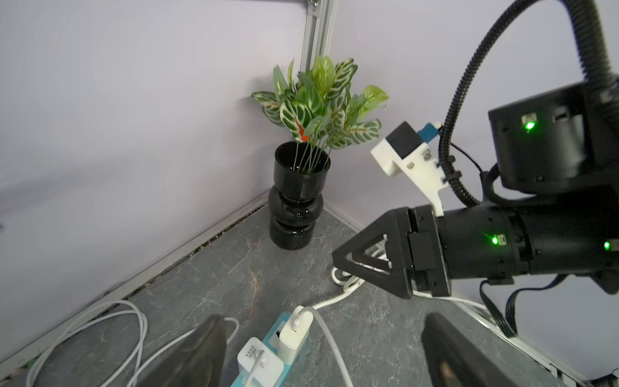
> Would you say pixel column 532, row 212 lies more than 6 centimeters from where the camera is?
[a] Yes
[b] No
a
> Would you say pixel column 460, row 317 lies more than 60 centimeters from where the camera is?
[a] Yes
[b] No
b
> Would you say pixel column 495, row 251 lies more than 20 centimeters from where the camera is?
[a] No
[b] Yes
a
